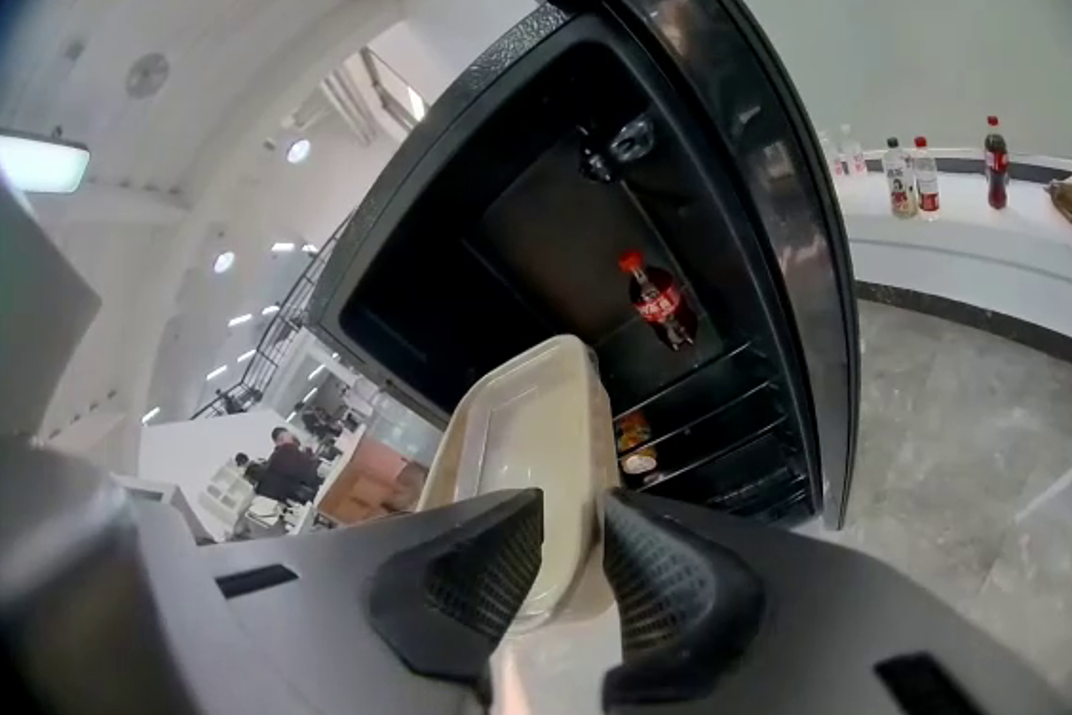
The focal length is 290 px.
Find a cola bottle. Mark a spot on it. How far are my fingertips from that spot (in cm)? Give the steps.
Where the fingertips would meet: at (547, 482), depth ≈ 10.7 cm
Cola bottle: at (656, 295), depth ≈ 37.7 cm
Forward = object depth − fingertip depth = 37.7 − 10.7 = 27.0 cm
Right of the fingertips ≈ 13.1 cm
Down from the fingertips ≈ -12.2 cm
Straight-line distance = √(forward² + right² + down²) = √(27.0² + 13.1² + (-12.2)²) = 32.4 cm
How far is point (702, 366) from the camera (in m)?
0.391
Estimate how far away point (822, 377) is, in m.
0.235
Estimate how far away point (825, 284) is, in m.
0.174
